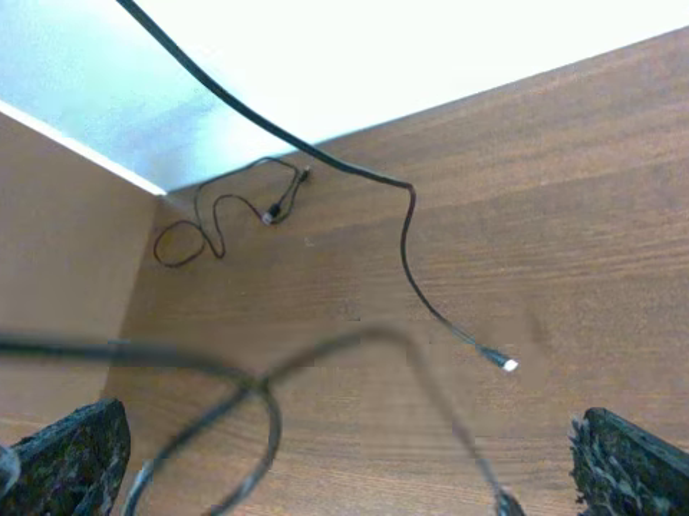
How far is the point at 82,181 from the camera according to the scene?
29.42 inches

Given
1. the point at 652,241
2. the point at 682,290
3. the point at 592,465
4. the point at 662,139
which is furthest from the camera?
the point at 662,139

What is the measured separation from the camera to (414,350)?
0.466 m

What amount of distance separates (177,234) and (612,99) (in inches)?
25.75

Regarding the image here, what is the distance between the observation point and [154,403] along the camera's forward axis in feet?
2.145

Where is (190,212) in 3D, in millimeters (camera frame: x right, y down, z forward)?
(-260, -76, 793)

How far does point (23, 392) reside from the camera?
2.119ft

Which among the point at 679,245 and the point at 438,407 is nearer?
the point at 679,245

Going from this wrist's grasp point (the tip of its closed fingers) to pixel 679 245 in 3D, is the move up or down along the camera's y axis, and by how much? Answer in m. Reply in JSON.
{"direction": "up", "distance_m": 0.045}

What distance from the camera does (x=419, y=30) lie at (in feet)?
1.600

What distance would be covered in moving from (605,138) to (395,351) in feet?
0.957

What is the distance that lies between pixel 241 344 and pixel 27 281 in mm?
331

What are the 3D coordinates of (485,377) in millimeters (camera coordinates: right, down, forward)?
(127, 108, 415)

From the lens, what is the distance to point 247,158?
0.739 meters

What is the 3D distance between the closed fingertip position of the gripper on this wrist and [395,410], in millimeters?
378

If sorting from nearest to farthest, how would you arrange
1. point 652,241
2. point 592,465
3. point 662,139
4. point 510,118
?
point 592,465
point 652,241
point 662,139
point 510,118

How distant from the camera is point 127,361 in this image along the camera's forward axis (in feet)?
2.396

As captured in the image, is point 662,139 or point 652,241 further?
point 662,139

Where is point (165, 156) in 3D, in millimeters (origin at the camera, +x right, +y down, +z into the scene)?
(-288, -163, 757)

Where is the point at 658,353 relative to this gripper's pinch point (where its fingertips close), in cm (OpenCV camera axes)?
(23.9, 3.9, 25.4)

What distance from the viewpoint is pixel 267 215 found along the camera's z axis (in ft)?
2.202

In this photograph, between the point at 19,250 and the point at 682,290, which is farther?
the point at 19,250

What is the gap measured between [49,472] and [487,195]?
1.539ft

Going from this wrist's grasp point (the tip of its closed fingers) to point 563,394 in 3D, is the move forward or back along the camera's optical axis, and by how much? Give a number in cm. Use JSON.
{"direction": "forward", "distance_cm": 28.0}

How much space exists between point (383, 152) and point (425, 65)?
0.117 metres

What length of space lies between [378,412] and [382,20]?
401mm

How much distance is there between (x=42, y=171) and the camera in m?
0.699
